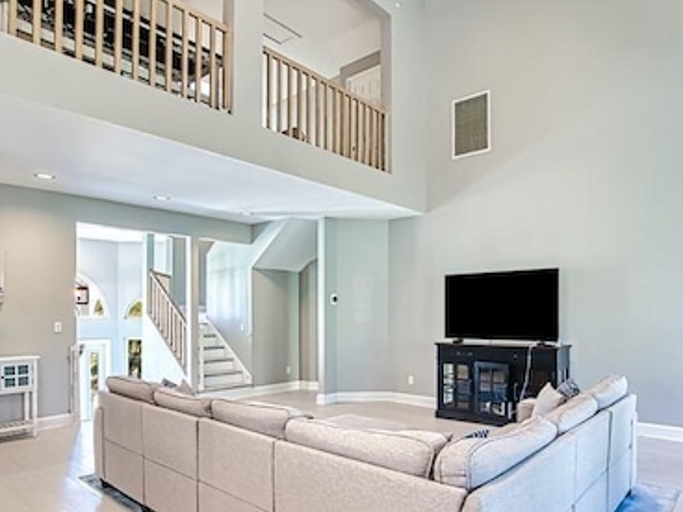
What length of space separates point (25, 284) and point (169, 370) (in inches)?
95.1

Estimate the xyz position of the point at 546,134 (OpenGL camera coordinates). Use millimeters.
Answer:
(2244, 1301, -5604)

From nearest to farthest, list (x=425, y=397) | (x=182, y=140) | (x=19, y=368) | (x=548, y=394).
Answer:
(x=548, y=394) < (x=182, y=140) < (x=19, y=368) < (x=425, y=397)

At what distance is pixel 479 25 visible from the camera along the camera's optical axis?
632 cm

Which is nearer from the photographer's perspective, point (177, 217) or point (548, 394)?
point (548, 394)

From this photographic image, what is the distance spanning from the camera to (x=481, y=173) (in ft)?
20.1

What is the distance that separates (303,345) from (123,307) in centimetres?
449

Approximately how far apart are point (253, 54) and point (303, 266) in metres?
4.31

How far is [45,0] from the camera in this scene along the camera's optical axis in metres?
3.89

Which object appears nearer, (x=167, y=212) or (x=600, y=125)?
(x=600, y=125)

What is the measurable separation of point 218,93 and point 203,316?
17.6 feet

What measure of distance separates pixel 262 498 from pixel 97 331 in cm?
929

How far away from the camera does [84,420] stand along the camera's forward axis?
19.8 feet

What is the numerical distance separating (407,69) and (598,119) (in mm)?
2412

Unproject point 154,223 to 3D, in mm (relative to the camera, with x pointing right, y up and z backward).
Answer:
(-2348, 383, -6618)

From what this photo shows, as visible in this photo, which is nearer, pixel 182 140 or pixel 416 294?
pixel 182 140

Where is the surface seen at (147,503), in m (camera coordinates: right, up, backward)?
(-1.18, -1.52, -3.04)

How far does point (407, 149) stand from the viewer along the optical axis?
6.43 m

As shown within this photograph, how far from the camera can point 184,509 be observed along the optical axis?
271 cm

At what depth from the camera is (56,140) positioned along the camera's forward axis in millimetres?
3849

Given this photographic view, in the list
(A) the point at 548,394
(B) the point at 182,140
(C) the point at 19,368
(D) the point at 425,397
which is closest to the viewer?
(A) the point at 548,394

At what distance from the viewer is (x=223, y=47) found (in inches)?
171

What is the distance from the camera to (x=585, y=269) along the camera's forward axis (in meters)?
5.19
